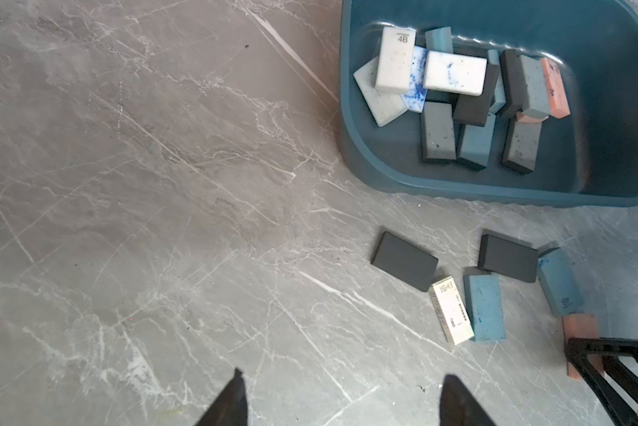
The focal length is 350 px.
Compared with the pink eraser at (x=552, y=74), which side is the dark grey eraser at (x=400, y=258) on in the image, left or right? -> Left.
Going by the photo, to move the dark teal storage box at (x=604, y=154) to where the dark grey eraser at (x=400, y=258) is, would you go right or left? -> Left.
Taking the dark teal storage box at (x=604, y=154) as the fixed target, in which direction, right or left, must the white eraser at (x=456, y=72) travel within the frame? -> Right.
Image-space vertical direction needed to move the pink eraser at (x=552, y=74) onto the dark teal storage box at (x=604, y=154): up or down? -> Down.
